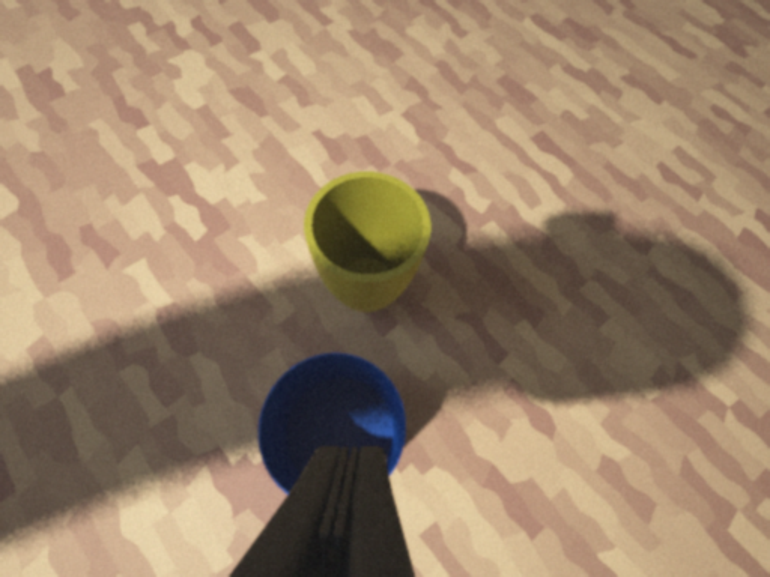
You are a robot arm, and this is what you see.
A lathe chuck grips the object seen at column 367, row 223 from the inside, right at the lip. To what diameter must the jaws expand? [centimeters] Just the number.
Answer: 6.0
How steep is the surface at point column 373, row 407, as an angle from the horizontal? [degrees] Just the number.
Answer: 0
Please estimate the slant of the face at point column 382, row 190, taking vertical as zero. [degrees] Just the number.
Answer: 1
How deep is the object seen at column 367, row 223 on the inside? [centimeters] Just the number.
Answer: 8.2
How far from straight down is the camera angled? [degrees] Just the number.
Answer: 22
